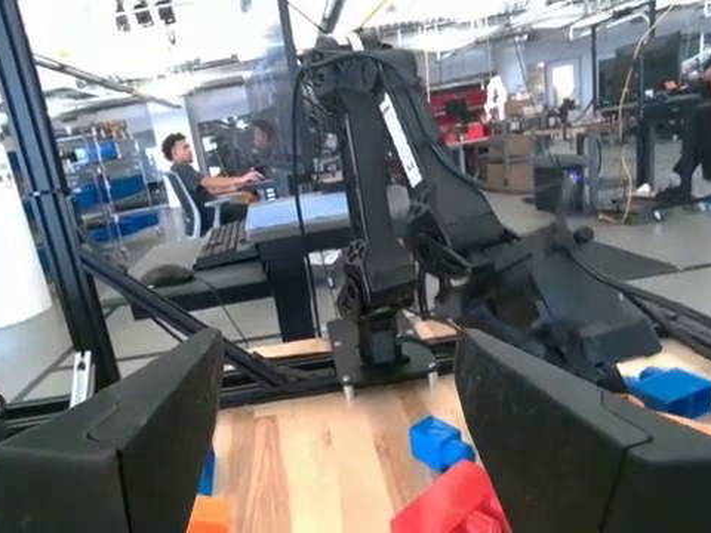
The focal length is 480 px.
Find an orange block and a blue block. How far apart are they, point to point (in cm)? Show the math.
Orange block: at (211, 510), depth: about 40.8 cm
Blue block: at (439, 446), depth: about 44.0 cm
Difference across the image: about 21.0 cm
Depth difference = 44.0 - 40.8 = 3.2 cm
Total distance = sqrt(difference across the image^2 + depth difference^2) = sqrt(21.0^2 + 3.2^2) = 21.2 cm
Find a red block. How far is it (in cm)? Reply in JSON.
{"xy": [455, 508], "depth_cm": 35.8}
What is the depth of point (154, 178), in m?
4.465
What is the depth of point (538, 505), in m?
0.075
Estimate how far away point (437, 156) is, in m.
0.439
